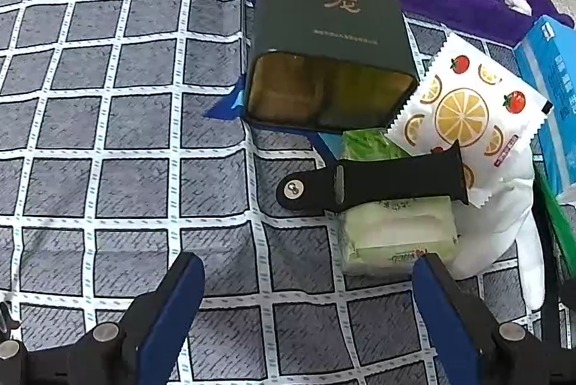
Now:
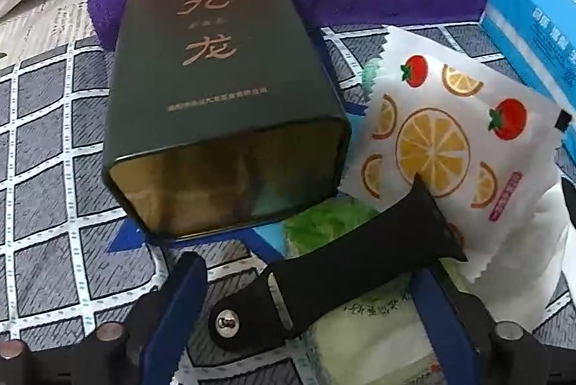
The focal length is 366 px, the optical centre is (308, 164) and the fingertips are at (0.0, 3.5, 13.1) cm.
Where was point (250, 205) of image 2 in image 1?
[317, 116]
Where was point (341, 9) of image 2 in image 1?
[416, 2]
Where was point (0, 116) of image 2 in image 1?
out of view
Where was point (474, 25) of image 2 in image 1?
[509, 50]
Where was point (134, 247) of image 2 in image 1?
[227, 119]
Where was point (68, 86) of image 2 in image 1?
out of view
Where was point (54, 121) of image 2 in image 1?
[171, 5]
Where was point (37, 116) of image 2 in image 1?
out of view
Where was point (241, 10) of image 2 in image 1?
out of view
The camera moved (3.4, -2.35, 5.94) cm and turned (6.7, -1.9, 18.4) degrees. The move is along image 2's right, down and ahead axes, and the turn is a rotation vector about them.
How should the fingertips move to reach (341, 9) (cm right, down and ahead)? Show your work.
In image 1: (416, 2)
Lens distortion: too large to triangulate
Depth by eye ≈ 21.7 cm
Right of the camera ≈ 2.1 cm
Down from the camera ≈ -9.8 cm
From the fingertips = (right, down, depth) - fingertips = (2.1, -9.8, 21.7) - (0.0, 3.5, 13.1) = (2.1, -13.3, 8.6) cm
Between the fingers? no
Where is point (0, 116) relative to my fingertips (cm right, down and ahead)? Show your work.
In image 1: out of view, so can't triangulate
Depth by eye ≈ 16.6 cm
Right of the camera ≈ -19.2 cm
Down from the camera ≈ -3.0 cm
From the fingertips = (right, down, depth) - fingertips = (-19.2, -3.0, 16.6) - (0.0, 3.5, 13.1) = (-19.2, -6.5, 3.5) cm
Between the fingers? no
